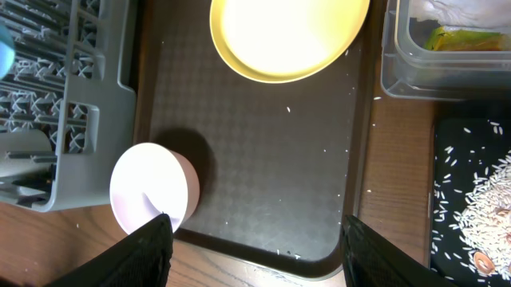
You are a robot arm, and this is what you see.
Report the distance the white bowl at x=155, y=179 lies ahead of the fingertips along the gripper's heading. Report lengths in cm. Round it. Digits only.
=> 23
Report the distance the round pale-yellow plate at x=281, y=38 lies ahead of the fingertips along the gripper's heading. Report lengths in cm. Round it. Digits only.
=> 26
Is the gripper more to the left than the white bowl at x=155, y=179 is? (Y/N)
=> N
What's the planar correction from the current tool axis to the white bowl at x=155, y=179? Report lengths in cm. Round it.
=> 14 to the left; 12 down
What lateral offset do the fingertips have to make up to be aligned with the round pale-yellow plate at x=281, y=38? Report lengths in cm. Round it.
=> 3 to the right
